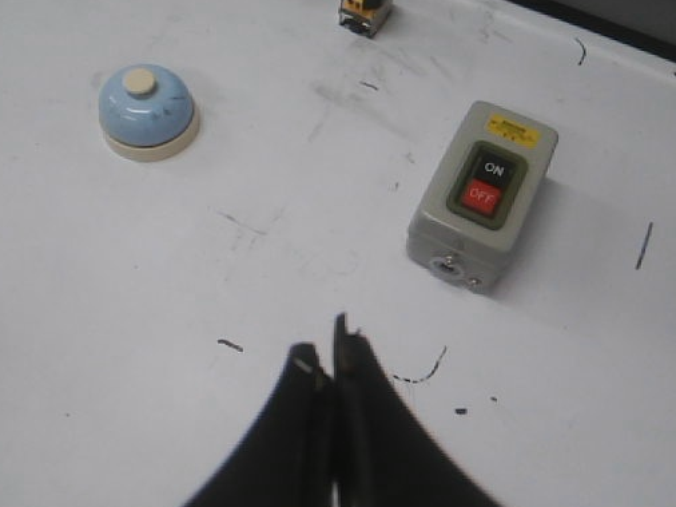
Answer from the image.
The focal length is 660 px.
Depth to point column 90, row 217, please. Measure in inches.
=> 15.7 inches
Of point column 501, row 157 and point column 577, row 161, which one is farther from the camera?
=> Point column 577, row 161
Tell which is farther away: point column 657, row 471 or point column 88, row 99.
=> Point column 88, row 99
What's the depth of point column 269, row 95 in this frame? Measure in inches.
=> 17.8 inches
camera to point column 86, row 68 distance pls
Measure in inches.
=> 17.8 inches
